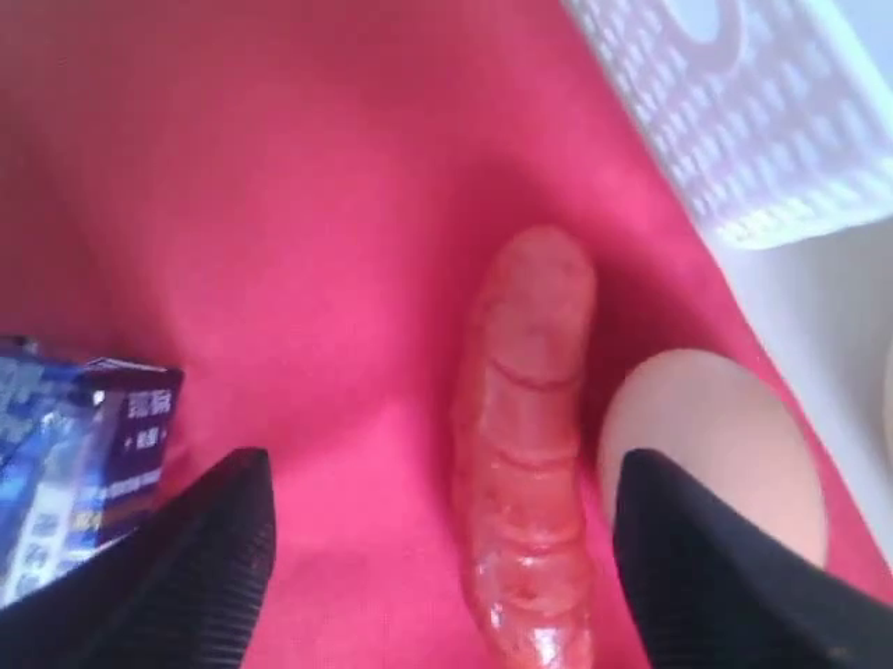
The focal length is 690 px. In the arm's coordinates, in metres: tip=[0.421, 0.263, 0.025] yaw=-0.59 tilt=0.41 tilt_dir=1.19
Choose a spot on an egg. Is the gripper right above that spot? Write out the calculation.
Egg: pixel (712, 446)
Spot straight below the gripper: (458, 473)
Error right in the picture ≈ 0.047 m
Error up in the picture ≈ 0.010 m
Picture right, in the arm's axes = (cos(yaw), sin(yaw)) = (cos(-0.59), sin(-0.59)) = (0.831, -0.556)
Picture up, in the arm's axes = (-sin(yaw), cos(yaw)) = (0.556, 0.831)
Move = error right · picture right + error up · picture up = 0.047 · (0.831, -0.556) + 0.010 · (0.556, 0.831) = (0.045, -0.018) m
New position = tip + move = (0.421, 0.263) + (0.045, -0.018) = (0.466, 0.245) m
Distance to move = √(0.045² + (-0.018)²) = 0.048 m
Lined up (within 0.02 m)? 0.048 ≥ 0.02, so no
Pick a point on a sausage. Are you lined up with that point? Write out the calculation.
Sausage: pixel (529, 446)
Spot straight below the gripper: (458, 473)
Error right in the picture ≈ 0.014 m
Error up in the picture ≈ 0.007 m
Picture right, in the arm's axes = (cos(yaw), sin(yaw)) = (cos(-0.59), sin(-0.59)) = (0.831, -0.556)
Picture up, in the arm's axes = (-sin(yaw), cos(yaw)) = (0.556, 0.831)
Move = error right · picture right + error up · picture up = 0.014 · (0.831, -0.556) + 0.007 · (0.556, 0.831) = (0.016, -0.002) m
New position = tip + move = (0.421, 0.263) + (0.016, -0.002) = (0.437, 0.261) m
Distance to move = √(0.016² + (-0.002)²) = 0.016 m
Lined up (within 0.02 m)? 0.016 < 0.02, so yes
